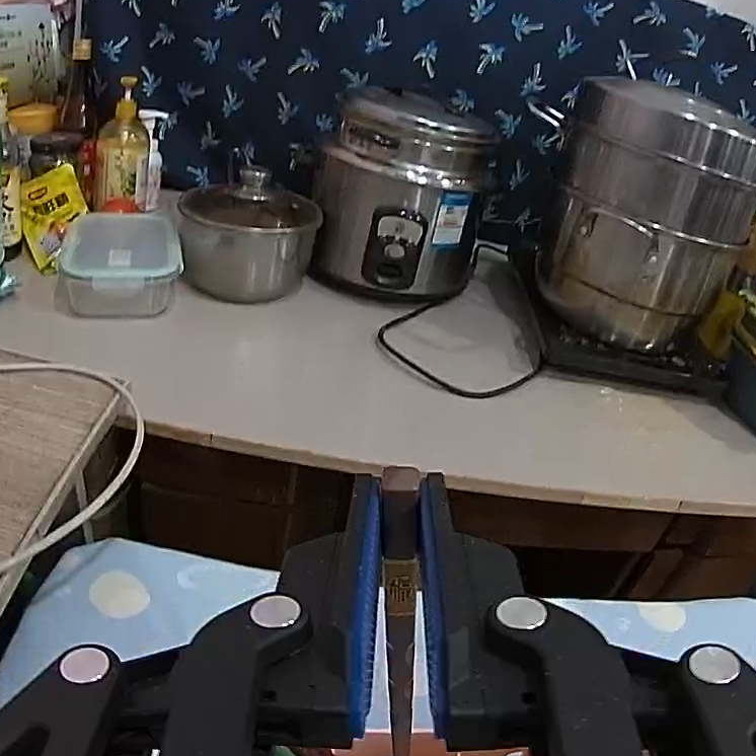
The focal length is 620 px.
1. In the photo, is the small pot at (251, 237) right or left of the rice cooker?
Left.
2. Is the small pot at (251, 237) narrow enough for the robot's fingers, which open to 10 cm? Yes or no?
No.
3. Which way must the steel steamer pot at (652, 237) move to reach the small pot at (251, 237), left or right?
Left.
